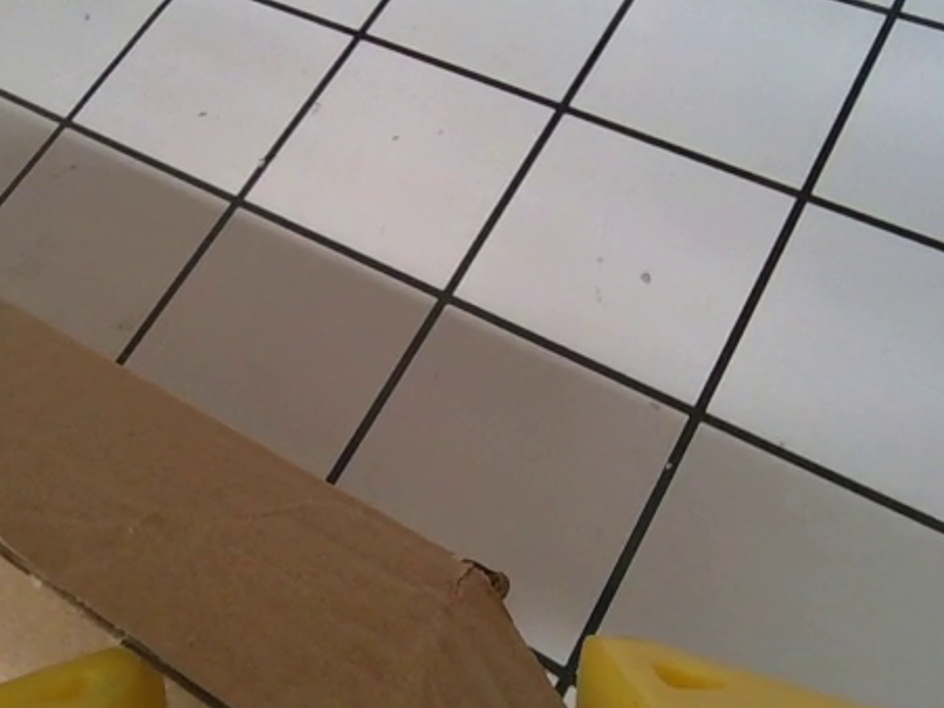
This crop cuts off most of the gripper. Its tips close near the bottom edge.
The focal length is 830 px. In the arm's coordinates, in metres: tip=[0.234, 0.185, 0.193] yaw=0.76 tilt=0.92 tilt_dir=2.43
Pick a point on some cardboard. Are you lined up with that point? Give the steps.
Cardboard: at (38, 502)
Spot straight below the gripper: (368, 684)
Gap right in the image ≈ -0.040 m
Gap up in the image ≈ 0.022 m
Image right, in the arm's axes = (cos(yaw), sin(yaw)) = (cos(0.76), sin(0.76)) = (0.725, 0.689)
Image up, in the arm's axes = (-sin(yaw), cos(yaw)) = (-0.689, 0.725)
Move = gap right * image right + gap up * image up = -0.040 * (0.725, 0.689) + 0.022 * (-0.689, 0.725) = (-0.044, -0.012) m
New position = tip + move = (0.234, 0.185) + (-0.044, -0.012) = (0.190, 0.173) m
Length of the move = sqrt((-0.044)^2 + (-0.012)^2) = 0.046 m
Lined up (within 0.02 m)? 0.046 >= 0.02, so no
